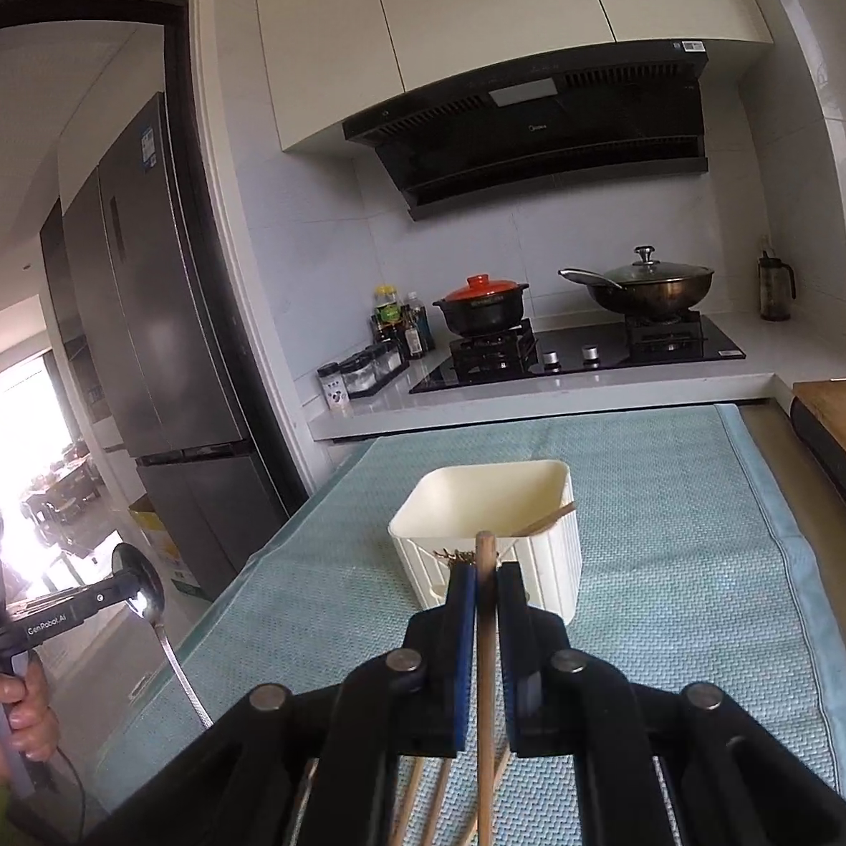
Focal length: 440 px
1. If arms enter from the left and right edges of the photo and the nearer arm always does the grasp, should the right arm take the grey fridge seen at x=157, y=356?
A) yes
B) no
B)
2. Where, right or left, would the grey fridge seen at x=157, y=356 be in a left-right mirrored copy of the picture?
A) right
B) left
A)
